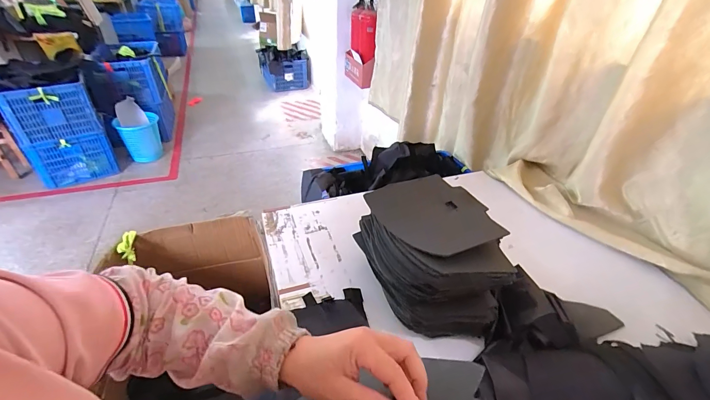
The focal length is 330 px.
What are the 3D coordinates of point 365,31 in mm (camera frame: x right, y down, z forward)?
(58, -926, 1841)

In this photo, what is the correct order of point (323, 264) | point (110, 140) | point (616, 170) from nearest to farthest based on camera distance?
point (323, 264), point (616, 170), point (110, 140)

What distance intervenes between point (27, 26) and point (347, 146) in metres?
2.059

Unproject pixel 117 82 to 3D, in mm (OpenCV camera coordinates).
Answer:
(-1509, -742, 2121)

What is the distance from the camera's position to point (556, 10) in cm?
91.0

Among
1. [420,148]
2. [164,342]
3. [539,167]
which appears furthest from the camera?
[420,148]

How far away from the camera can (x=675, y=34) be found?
25.09 inches

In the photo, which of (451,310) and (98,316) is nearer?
(98,316)

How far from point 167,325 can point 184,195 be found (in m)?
1.857

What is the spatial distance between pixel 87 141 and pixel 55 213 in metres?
0.444

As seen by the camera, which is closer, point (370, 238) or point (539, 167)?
point (370, 238)

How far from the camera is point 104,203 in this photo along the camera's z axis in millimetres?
1843

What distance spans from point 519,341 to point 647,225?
1.681ft

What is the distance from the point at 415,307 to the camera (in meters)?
0.554

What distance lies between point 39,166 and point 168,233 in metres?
1.509

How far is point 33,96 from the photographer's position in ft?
5.410

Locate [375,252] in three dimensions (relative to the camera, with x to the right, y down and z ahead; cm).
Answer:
(3.8, 9.8, 61.8)

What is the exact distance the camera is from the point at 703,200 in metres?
0.690

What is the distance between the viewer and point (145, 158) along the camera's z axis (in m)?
2.261

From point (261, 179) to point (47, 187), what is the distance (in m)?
1.209

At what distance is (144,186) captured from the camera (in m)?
2.049

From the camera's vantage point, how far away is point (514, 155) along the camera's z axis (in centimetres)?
105.8

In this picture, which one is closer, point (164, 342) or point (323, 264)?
point (164, 342)
